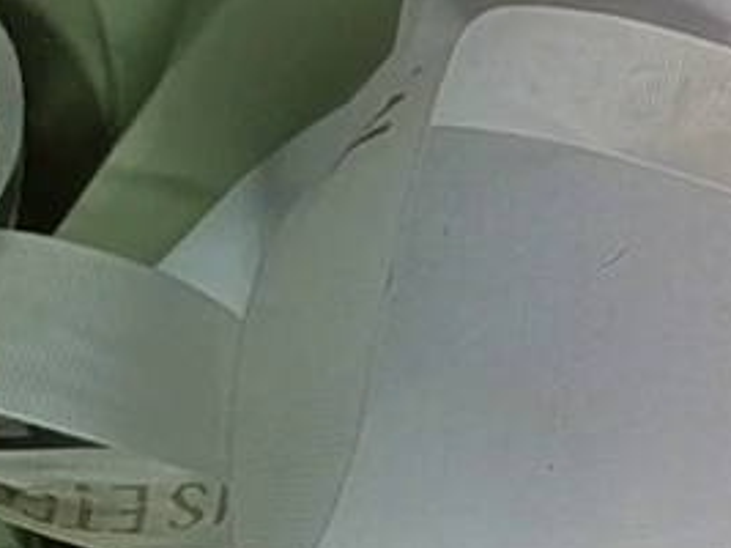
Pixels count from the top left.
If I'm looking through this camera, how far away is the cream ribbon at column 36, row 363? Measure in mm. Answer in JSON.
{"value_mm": 116}

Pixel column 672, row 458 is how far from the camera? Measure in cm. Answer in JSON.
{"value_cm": 15.9}

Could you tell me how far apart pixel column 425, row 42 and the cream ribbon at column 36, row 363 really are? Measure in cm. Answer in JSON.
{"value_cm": 9.5}

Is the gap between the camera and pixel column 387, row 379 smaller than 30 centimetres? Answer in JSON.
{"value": true}

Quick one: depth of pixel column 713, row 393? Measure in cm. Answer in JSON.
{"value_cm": 15.8}

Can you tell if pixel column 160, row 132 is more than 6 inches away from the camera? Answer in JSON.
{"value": false}

